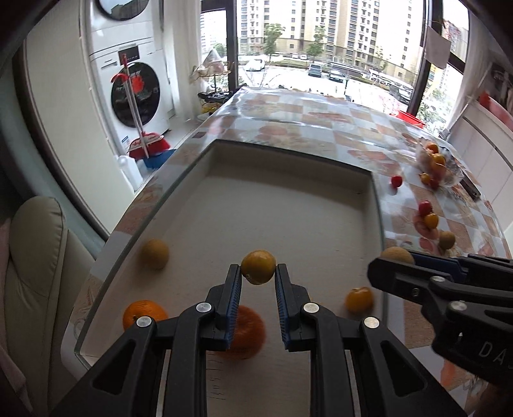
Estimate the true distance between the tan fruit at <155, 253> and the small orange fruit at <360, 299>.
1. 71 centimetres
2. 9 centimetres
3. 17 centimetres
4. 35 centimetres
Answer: 3.
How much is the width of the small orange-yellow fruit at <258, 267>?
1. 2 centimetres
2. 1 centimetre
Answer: 1.
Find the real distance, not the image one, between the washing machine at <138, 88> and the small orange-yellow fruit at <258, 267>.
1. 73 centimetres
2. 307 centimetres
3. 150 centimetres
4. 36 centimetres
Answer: 3.
